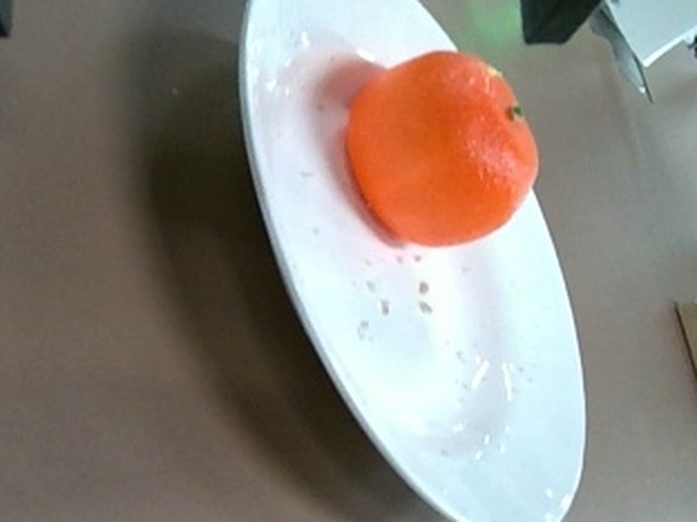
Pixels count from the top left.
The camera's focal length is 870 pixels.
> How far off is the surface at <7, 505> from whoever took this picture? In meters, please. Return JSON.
{"value_m": 0.169}
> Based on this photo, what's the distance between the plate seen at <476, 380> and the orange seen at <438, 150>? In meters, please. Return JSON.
{"value_m": 0.099}
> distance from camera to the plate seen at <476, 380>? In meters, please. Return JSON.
{"value_m": 0.358}
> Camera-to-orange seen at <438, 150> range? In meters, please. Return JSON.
{"value_m": 0.314}
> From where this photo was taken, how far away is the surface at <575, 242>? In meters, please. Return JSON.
{"value_m": 0.577}
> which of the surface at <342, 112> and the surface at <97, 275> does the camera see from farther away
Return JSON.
{"value": "surface at <342, 112>"}
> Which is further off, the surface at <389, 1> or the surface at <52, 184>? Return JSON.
{"value": "surface at <389, 1>"}
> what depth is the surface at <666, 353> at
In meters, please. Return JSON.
{"value_m": 0.680}
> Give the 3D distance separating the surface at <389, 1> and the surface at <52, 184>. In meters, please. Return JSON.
{"value_m": 0.192}
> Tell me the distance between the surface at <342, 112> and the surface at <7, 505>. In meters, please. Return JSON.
{"value_m": 0.221}
